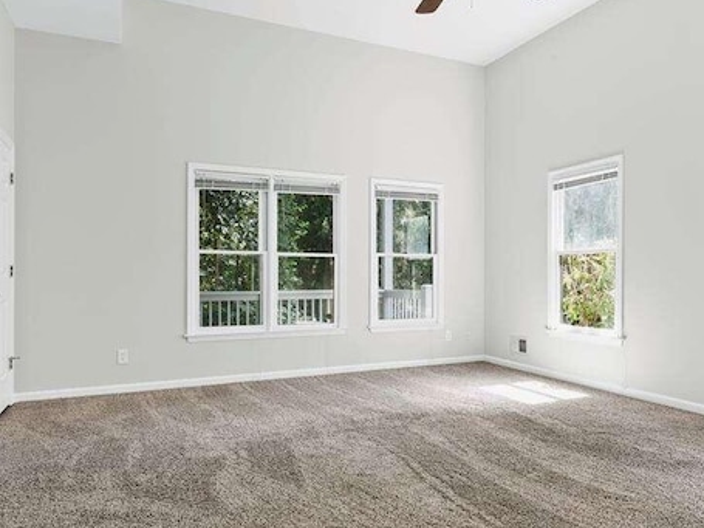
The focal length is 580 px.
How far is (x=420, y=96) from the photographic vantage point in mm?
6342

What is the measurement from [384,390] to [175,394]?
5.82 ft

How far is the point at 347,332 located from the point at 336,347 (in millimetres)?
194

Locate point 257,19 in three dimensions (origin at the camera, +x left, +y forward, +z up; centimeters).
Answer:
(89, 563, 234)

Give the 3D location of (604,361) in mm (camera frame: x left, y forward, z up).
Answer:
(-2248, 4954, -869)

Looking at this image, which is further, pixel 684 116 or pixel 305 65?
pixel 305 65

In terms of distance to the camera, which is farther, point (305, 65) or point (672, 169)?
point (305, 65)

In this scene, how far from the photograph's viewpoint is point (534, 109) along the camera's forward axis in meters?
5.83

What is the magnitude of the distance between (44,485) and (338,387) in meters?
2.63

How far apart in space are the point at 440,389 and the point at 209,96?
340 centimetres

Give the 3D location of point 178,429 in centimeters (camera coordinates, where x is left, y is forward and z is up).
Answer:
(114, 390, -110)

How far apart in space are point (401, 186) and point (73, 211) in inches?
124

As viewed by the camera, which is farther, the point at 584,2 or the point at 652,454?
the point at 584,2

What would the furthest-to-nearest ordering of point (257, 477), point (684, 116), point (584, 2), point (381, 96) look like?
point (381, 96)
point (584, 2)
point (684, 116)
point (257, 477)

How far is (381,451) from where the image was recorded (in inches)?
131

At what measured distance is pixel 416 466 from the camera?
3.05 metres

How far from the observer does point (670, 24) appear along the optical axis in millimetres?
4361

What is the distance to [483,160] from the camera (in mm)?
6622

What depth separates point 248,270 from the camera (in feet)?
18.6

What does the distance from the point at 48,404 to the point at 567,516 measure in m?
4.01

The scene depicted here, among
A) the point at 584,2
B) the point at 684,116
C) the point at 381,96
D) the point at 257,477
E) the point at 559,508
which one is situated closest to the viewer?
the point at 559,508

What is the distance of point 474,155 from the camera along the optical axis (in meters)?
6.59

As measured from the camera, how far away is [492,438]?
11.6 ft
